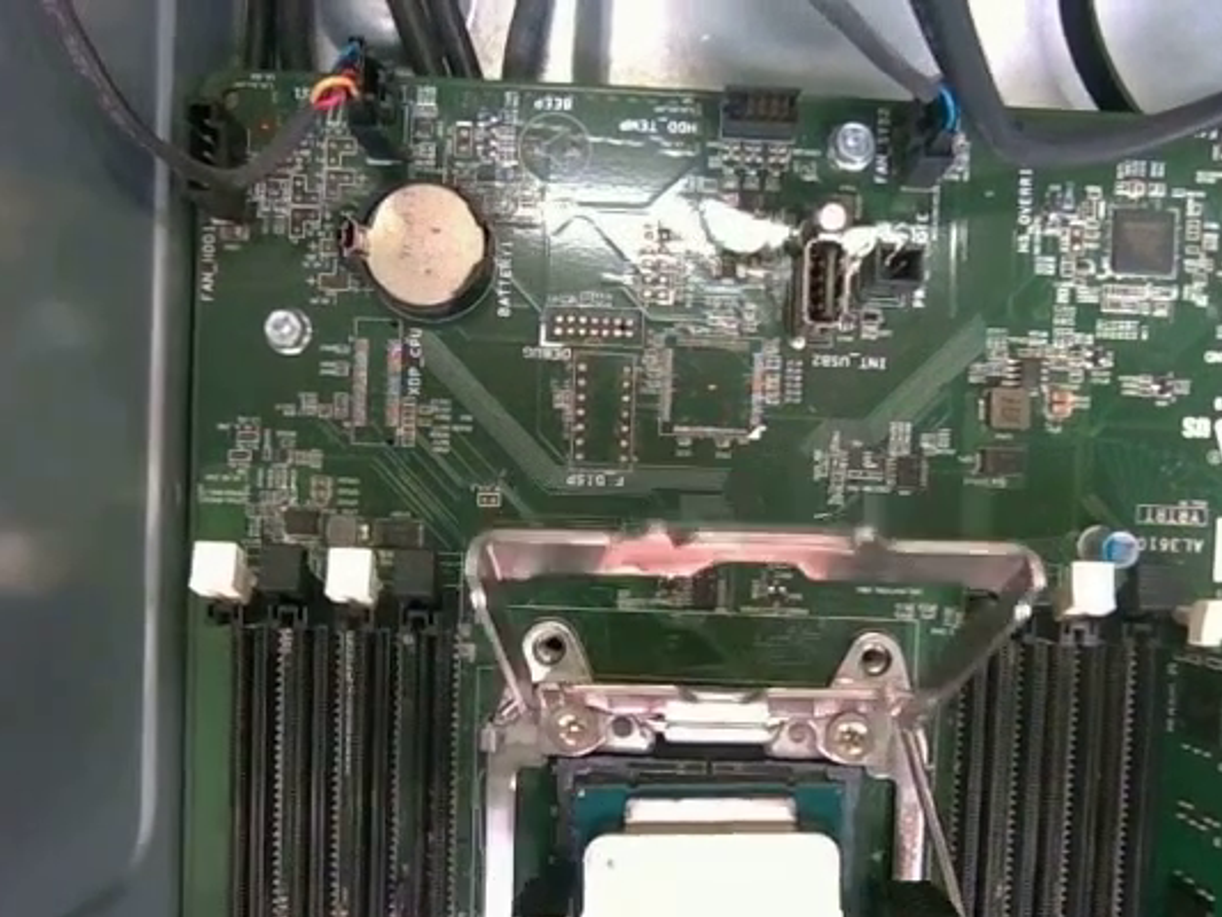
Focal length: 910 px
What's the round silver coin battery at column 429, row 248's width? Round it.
2 centimetres

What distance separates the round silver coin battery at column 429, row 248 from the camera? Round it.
15 centimetres

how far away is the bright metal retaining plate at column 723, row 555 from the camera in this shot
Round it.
16 centimetres

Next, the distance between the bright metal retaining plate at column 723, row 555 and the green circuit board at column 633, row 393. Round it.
3 centimetres

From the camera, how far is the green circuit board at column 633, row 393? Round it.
16 centimetres

